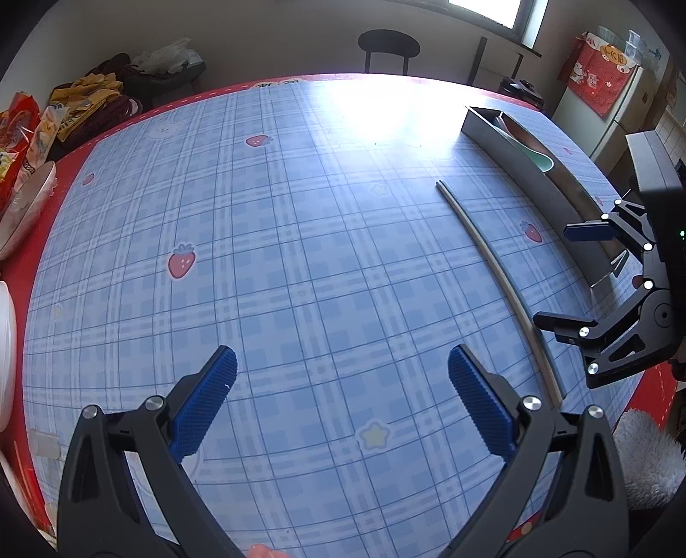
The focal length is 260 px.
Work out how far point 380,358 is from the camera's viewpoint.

15.4 cm

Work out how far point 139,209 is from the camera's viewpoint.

19.8 cm

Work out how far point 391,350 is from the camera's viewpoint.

15.7 cm

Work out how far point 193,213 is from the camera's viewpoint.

19.8 cm

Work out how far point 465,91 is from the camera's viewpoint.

42.5 cm

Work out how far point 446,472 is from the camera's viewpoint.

11.8 cm

